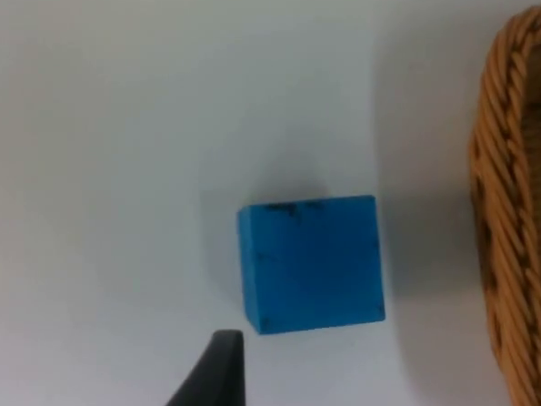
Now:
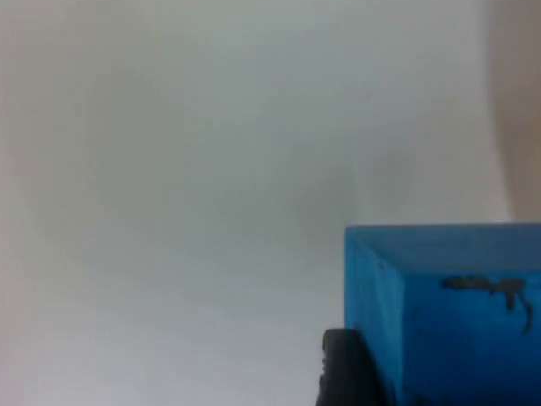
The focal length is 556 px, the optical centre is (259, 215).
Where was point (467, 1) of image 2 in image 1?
[363, 51]
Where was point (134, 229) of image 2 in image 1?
[82, 192]
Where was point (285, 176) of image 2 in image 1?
[211, 164]
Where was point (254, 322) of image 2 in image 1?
[172, 280]
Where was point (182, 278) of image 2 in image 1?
[117, 237]
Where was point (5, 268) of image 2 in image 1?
out of view
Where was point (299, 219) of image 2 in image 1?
[219, 200]
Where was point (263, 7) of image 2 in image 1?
[209, 32]
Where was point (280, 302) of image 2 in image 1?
[196, 266]
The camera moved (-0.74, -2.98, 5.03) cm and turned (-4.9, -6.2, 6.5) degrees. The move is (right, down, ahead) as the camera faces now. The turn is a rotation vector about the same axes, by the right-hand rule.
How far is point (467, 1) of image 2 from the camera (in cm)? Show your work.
In image 1: (363, 51)
Lens distortion: small
Without the rotation = (363, 51) rotated by (4.9, 6.2, -6.5) degrees = (408, -22)
Disparity in x = 408 - 467 = -59 px
Pixels from centre = 408 - 259 = 149 px
Depth = (focal length * move right - pixels from centre * move ahead) / disparity = (556 * (-0.74) - 149 * 5.03) / (-59) = (-411.44 - 749.47) / (-59) = -1160.91 / (-59) = 19.7 cm
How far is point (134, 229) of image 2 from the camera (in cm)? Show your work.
In image 1: (82, 192)
Lens distortion: small
Without the rotation = (82, 192) rotated by (4.9, 6.2, -6.5) degrees = (141, 162)
Disparity in y = 162 - 229 = -67 px
Pixels from centre = 162 - 215 = -53 px
Depth = (focal length * move down - pixels from centre * move ahead) / disparity = (556 * (-2.98) - (-53) * 5.03) / (-67) = (-1656.88 - (-266.59)) / (-67) = -1390.29 / (-67) = 20.8 cm
